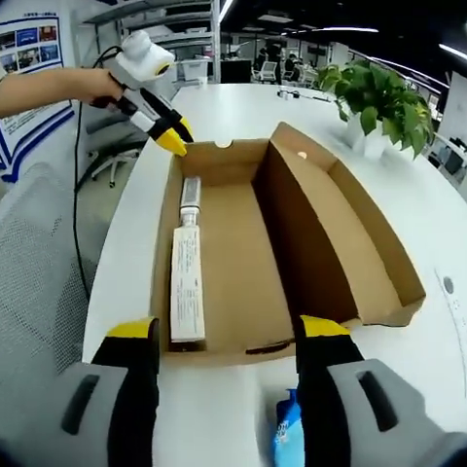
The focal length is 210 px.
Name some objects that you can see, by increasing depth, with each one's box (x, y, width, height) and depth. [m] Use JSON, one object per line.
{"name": "white rectangular box", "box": [170, 226, 35, 116], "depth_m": 0.153}
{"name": "open cardboard box", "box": [151, 123, 274, 240], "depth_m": 0.254}
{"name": "white rectangular box", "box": [181, 177, 20, 31], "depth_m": 0.312}
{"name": "white rectangular box", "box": [180, 59, 29, 23], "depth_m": 1.634}
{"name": "white office chair", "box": [91, 149, 49, 39], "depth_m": 1.795}
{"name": "white office chair", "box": [259, 61, 18, 22], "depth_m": 3.825}
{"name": "white office chair", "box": [301, 68, 17, 20], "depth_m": 4.235}

